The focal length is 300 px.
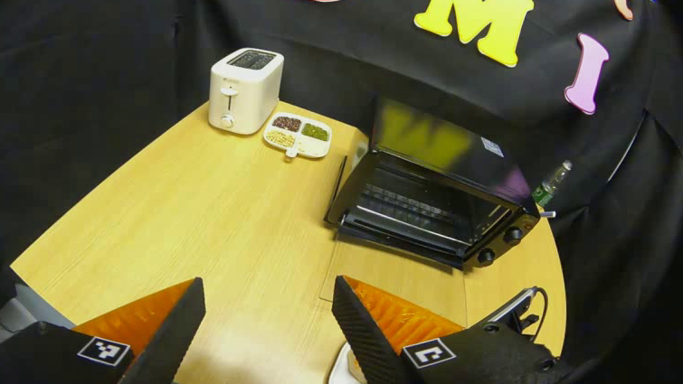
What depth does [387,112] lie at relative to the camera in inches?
18.49

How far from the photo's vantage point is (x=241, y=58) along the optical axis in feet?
1.79

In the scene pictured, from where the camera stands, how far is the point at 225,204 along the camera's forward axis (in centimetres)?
45.2

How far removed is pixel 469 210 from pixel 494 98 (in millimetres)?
491

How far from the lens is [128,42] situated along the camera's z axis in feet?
1.62

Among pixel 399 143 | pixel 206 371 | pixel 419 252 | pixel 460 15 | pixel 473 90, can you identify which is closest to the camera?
pixel 206 371

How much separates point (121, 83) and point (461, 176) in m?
0.84

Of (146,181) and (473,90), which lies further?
(473,90)

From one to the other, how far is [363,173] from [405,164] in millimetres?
62

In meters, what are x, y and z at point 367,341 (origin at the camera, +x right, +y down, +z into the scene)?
(0.014, 0.070, 0.105)

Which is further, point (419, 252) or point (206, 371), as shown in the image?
point (419, 252)

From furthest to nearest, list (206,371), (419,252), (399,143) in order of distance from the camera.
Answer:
(419,252)
(399,143)
(206,371)

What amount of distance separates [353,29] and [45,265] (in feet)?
3.01

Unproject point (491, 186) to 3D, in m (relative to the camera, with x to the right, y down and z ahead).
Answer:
(0.229, -0.003, 0.396)

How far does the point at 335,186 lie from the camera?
580 mm

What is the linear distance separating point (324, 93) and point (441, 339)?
2.768 ft

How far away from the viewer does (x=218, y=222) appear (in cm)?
42.1

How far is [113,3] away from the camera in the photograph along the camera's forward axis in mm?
376

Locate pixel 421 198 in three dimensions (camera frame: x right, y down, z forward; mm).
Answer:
(154, 16, 543)

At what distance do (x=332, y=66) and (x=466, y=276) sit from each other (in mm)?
703

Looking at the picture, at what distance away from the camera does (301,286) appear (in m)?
0.40

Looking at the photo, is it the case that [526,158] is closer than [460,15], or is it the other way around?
[460,15]

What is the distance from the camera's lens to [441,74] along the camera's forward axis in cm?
76.4
